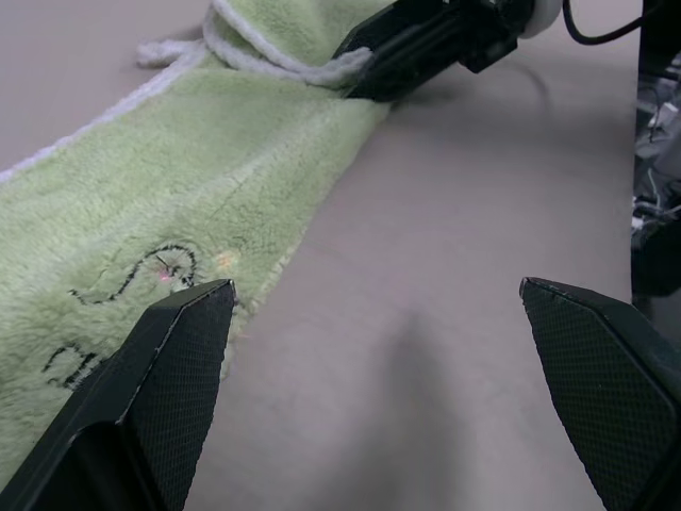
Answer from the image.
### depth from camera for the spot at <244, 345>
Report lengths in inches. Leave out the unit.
5.3

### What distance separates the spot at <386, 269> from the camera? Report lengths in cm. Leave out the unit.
16.1

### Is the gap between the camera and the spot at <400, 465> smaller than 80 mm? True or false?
false

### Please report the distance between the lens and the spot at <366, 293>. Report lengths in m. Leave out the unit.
0.153

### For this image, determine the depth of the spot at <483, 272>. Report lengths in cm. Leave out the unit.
16.5

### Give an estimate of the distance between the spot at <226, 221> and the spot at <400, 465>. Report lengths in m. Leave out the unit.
0.093

